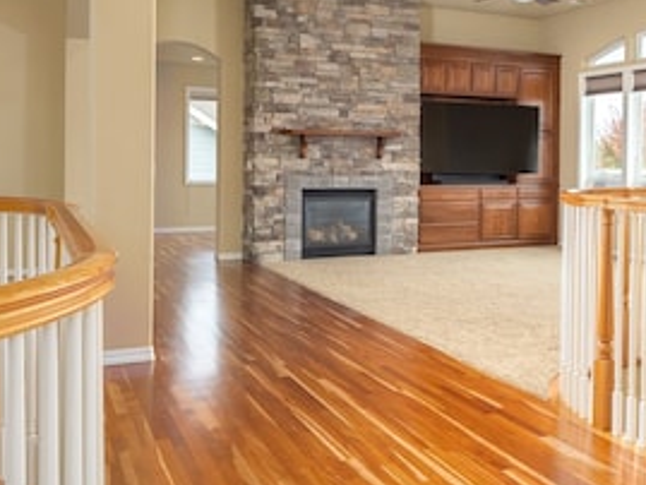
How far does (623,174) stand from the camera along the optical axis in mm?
9602

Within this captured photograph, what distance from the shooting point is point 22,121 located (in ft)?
27.5

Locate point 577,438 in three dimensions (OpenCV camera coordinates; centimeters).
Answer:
(112, 86, 342)

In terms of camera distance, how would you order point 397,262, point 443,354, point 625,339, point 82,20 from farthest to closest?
1. point 397,262
2. point 82,20
3. point 443,354
4. point 625,339

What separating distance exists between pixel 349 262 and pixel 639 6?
15.4 feet

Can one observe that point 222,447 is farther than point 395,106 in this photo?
No

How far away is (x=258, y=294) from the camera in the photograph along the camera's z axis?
7.26m

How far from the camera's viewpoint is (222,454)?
137 inches

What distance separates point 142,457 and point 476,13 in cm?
842

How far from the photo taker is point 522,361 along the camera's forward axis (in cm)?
470

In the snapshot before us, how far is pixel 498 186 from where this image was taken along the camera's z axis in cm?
1035

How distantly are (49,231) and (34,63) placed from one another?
18.7ft

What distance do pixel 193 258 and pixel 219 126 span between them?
1.57 meters

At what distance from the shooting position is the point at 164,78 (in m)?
12.5

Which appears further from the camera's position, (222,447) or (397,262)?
(397,262)

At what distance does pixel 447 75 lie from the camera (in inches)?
394

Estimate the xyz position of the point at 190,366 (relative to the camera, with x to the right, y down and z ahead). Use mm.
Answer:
(-707, 690, 4912)

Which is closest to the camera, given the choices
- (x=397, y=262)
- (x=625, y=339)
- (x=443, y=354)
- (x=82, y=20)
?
(x=625, y=339)

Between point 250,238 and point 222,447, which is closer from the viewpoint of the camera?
point 222,447

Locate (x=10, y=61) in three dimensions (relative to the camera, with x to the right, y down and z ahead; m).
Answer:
(-2.90, -1.78, 8.34)

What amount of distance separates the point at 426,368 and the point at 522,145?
6425 mm

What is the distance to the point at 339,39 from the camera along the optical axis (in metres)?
9.40

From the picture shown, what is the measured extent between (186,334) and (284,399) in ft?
5.67
